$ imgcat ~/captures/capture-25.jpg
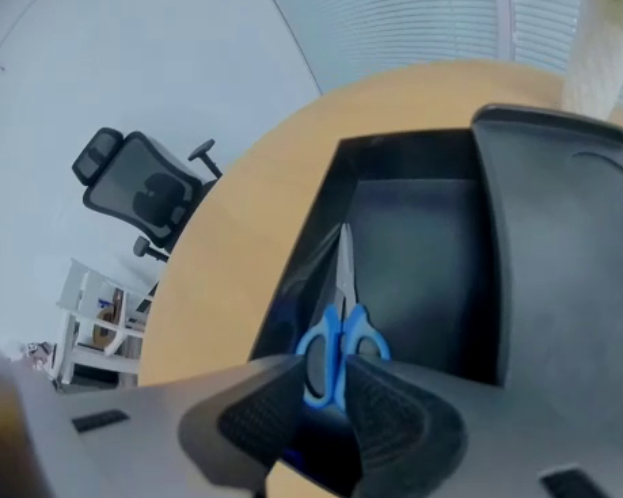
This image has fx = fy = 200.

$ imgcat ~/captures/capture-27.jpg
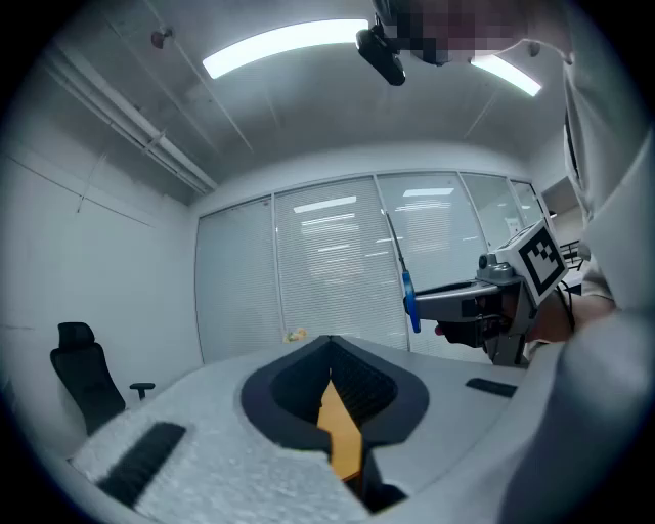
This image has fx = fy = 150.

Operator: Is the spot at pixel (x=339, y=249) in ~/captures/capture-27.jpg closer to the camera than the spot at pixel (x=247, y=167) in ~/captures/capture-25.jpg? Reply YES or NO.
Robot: NO.
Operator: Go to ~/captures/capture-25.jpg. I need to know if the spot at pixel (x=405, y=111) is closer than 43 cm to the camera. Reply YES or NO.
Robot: YES.
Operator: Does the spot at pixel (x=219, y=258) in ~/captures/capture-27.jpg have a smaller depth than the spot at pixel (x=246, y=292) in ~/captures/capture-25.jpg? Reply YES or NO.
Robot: NO.
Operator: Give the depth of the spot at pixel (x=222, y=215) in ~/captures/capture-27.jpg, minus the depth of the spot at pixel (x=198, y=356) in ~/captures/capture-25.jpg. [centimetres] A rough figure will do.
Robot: 138
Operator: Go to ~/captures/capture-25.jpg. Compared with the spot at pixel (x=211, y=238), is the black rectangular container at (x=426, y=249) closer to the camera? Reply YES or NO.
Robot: YES.
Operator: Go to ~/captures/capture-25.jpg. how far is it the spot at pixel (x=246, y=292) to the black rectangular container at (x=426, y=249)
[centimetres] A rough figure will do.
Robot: 18
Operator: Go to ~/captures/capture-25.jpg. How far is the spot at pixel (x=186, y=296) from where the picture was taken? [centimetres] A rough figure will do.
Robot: 26
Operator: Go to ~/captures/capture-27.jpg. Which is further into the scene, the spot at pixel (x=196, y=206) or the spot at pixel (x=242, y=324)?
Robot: spot at pixel (x=196, y=206)
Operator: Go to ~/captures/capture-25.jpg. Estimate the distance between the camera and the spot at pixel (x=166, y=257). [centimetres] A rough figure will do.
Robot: 93
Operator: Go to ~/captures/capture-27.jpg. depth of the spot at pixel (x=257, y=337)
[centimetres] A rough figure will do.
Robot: 130
